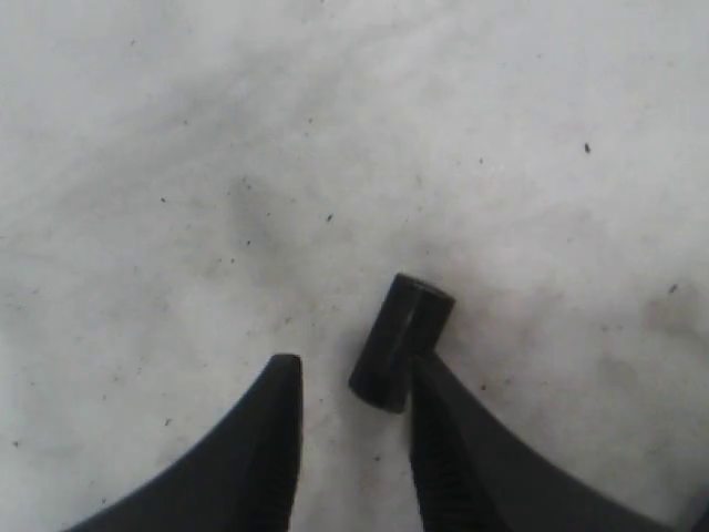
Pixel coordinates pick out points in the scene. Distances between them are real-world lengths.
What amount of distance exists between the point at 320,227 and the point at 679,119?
0.102 metres

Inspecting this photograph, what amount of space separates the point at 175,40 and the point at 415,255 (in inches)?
3.98

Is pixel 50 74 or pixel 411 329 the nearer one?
pixel 411 329

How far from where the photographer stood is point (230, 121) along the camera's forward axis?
16.7cm

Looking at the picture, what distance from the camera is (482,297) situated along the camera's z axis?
0.153 metres

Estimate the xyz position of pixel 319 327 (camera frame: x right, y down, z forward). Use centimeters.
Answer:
(-1.1, 2.5, 16.0)

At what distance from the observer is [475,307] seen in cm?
15.3

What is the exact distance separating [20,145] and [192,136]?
5.9 cm

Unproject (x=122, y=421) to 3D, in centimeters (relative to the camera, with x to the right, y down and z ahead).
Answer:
(-7.1, 5.5, 16.7)

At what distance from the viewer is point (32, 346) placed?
0.174 meters

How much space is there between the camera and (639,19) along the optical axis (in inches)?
5.91

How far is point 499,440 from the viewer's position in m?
0.082

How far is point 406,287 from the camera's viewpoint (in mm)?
142

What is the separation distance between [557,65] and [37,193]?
0.164 metres

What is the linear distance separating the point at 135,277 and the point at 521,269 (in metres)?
0.116

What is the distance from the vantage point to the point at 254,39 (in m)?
0.168

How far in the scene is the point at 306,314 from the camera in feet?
0.527

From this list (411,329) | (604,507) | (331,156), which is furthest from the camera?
(331,156)

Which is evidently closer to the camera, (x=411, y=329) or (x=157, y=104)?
(x=411, y=329)

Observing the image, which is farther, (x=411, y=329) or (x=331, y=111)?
(x=331, y=111)

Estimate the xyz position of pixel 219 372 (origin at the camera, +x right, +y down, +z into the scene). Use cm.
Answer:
(-4.1, 4.0, 16.4)

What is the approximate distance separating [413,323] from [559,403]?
47mm

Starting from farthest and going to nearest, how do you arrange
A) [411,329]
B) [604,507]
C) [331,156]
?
1. [331,156]
2. [411,329]
3. [604,507]
